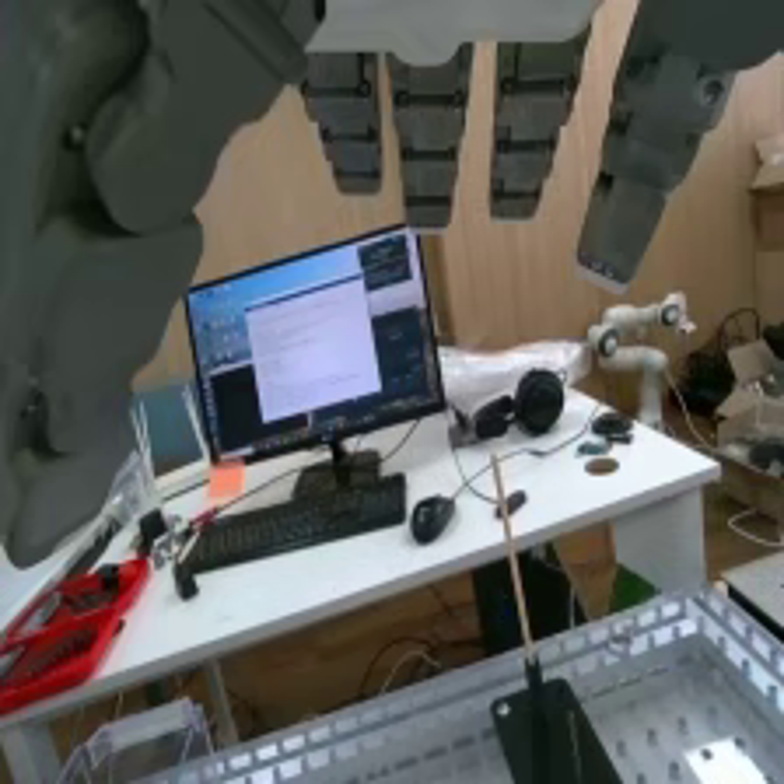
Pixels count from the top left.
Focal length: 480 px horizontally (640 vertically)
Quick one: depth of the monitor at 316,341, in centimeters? Estimated at 104.5 centimeters.
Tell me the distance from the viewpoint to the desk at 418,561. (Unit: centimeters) It's roughly 74.5 centimeters from the lens.
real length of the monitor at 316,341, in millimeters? Roughly 519 millimeters.
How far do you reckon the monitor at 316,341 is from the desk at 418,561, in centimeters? Close to 46.0 centimeters.
